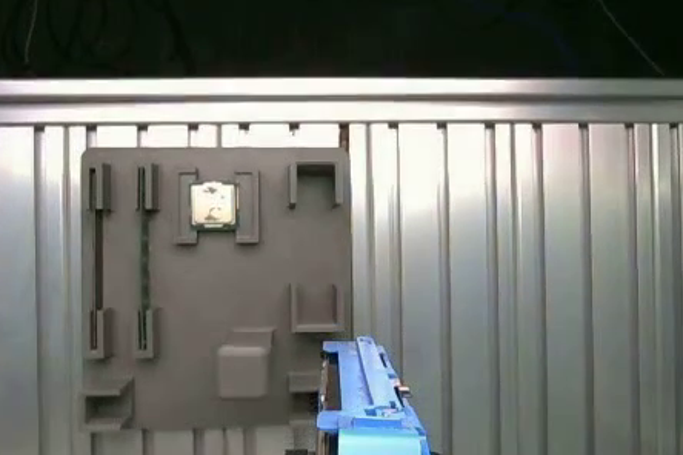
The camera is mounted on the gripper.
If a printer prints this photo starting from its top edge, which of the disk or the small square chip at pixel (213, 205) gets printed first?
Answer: the small square chip
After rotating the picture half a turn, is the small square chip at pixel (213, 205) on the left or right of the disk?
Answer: right
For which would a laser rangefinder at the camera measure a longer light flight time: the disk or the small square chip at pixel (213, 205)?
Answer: the small square chip
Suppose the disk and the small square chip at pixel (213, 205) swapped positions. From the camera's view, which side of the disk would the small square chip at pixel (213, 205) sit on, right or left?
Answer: right
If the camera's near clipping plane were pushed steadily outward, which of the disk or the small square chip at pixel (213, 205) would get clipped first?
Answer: the disk
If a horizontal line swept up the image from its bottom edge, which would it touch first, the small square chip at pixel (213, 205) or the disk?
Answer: the disk
